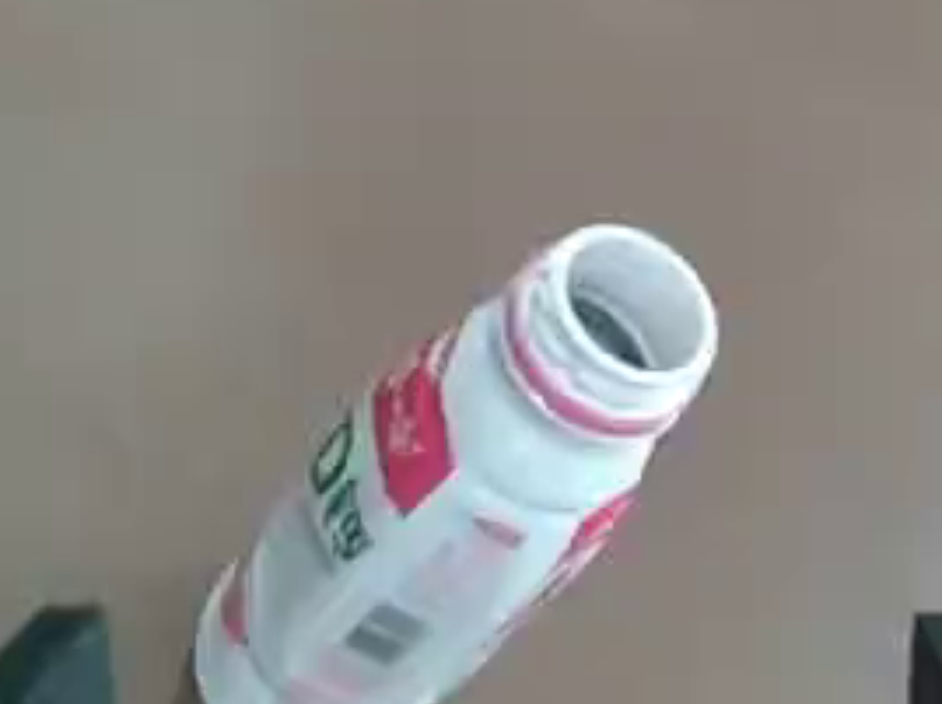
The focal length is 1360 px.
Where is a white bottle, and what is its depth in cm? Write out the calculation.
Position in the image: (453, 506)
Edge pixels: (357, 398), (549, 598)
Size in the image = √((549 − 357)² + (598 − 398)²) = 277 px
True size ≈ 5.9 cm
Distance from the camera = focal length × true size / size in the image = 1360 × 5.9 / 277 = 29.0 cm
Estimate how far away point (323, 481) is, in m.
0.30
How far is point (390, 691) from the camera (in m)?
0.32
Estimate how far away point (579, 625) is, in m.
0.44
